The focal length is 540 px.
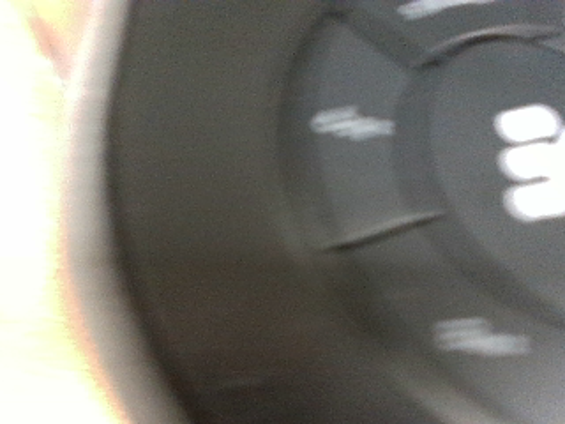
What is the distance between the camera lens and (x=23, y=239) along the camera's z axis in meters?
0.348

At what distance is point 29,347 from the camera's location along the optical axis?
1.075 ft

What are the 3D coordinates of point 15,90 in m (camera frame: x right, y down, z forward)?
(-0.193, -0.084, 0.381)

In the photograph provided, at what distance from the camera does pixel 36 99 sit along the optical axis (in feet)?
1.252

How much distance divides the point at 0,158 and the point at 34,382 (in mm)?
149

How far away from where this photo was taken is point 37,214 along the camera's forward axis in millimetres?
355

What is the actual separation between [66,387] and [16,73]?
0.722ft

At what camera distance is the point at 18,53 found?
1.280 feet

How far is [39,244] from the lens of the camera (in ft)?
1.146

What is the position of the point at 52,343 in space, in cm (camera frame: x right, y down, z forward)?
(-14.5, 8.0, 33.1)

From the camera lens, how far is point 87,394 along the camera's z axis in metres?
0.325

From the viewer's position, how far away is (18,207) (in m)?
0.354

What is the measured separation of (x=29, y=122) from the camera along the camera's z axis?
37.5 cm

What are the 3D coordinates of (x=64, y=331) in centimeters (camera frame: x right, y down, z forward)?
(-13.9, 7.3, 33.4)
